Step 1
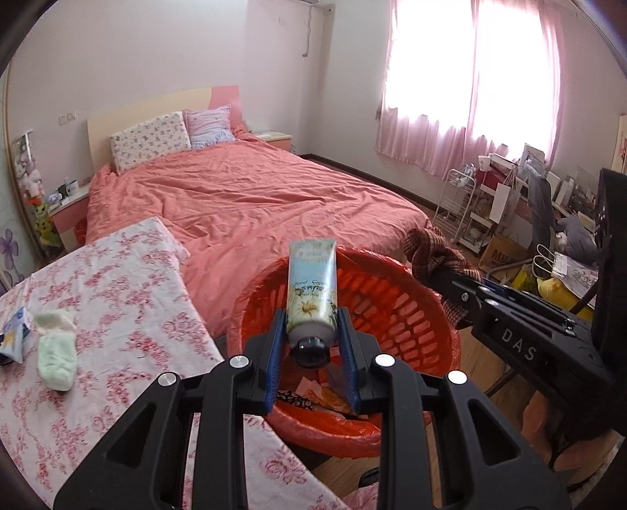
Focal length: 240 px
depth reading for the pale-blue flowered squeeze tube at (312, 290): 12 cm.
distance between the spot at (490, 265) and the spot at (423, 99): 161 cm.
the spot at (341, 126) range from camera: 263 cm.
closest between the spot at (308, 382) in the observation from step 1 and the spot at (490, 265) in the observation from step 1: The spot at (308, 382) in the observation from step 1.
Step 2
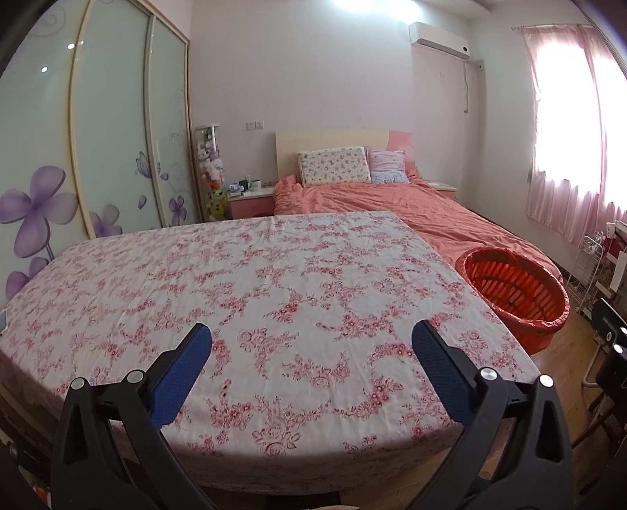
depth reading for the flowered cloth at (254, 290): 36 cm.
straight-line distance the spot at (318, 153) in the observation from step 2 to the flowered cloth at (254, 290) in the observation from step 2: 209 cm.
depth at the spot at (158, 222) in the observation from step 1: 39 cm.
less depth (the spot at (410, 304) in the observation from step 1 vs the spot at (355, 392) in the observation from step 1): The spot at (355, 392) in the observation from step 1.
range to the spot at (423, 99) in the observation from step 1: 178 cm.
